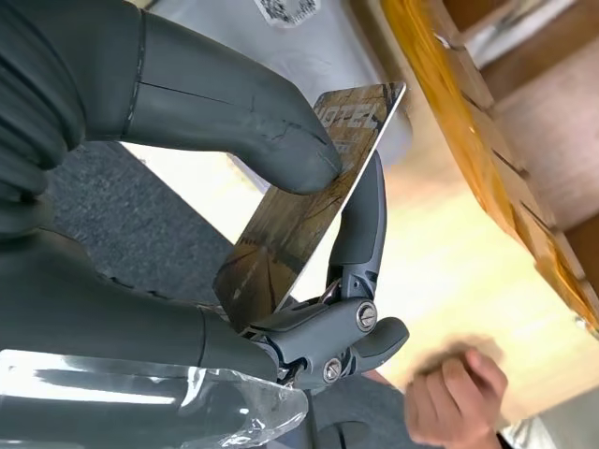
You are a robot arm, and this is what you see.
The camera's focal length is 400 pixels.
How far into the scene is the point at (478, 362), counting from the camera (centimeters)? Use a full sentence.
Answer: The distance from the camera to the point at (478, 362) is 36.5 centimeters.
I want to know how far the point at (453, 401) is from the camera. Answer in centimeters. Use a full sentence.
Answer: From the lens, the point at (453, 401) is about 36.3 centimeters away.
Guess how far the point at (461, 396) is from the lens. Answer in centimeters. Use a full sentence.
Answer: The range from the camera to the point at (461, 396) is 35.6 centimeters.
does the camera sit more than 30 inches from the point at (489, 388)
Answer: no
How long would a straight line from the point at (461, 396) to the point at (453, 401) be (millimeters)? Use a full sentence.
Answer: The straight-line distance between the point at (461, 396) and the point at (453, 401) is 12 millimeters.
